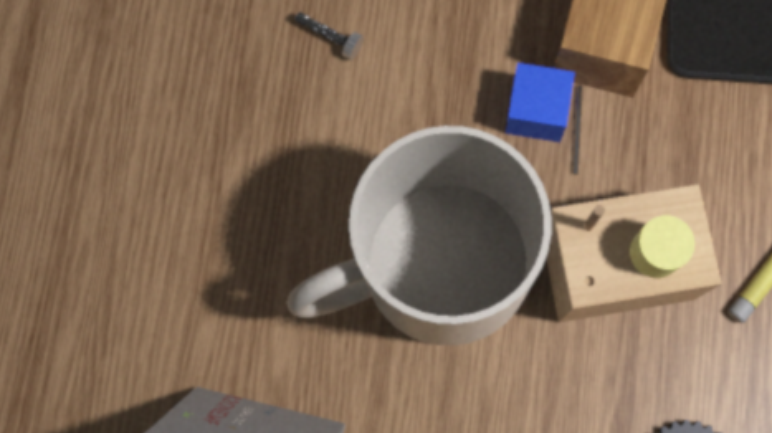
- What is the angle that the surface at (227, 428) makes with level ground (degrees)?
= 71
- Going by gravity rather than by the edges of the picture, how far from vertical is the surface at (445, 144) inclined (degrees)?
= 0
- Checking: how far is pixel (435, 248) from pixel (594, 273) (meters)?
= 0.091
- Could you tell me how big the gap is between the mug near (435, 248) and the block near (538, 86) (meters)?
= 0.032
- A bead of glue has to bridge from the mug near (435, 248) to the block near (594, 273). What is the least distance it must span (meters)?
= 0.007
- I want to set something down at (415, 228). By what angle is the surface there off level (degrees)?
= 0
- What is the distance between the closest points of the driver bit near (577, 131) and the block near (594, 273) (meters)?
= 0.026
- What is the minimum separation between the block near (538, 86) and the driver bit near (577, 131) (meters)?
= 0.004
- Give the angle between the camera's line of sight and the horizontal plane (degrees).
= 78
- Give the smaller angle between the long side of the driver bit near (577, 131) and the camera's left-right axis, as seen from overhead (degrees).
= 85
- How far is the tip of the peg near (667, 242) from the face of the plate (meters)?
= 0.025
